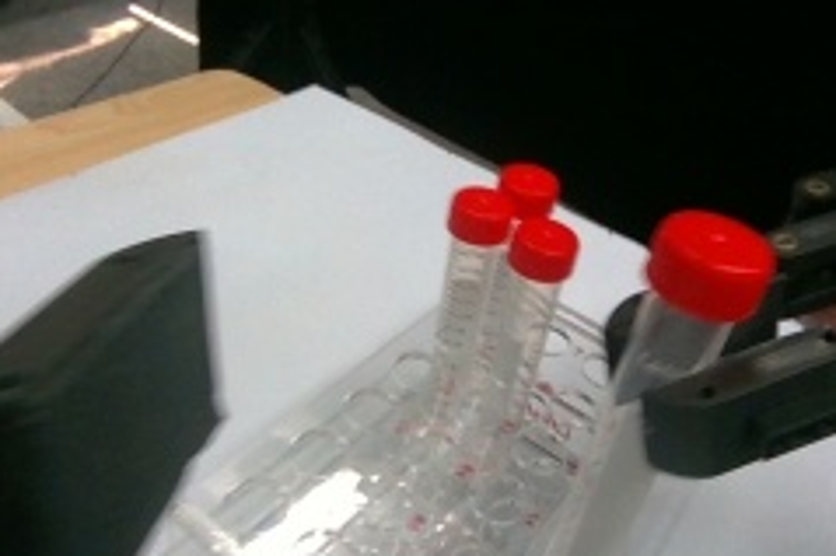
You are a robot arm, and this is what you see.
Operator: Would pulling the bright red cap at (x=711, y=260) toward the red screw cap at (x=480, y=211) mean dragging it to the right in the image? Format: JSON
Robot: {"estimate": "no"}
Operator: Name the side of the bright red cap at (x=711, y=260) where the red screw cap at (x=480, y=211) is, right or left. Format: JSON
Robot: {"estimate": "left"}
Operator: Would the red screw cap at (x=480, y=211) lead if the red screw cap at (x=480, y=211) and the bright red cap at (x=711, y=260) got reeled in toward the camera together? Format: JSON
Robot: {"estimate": "no"}
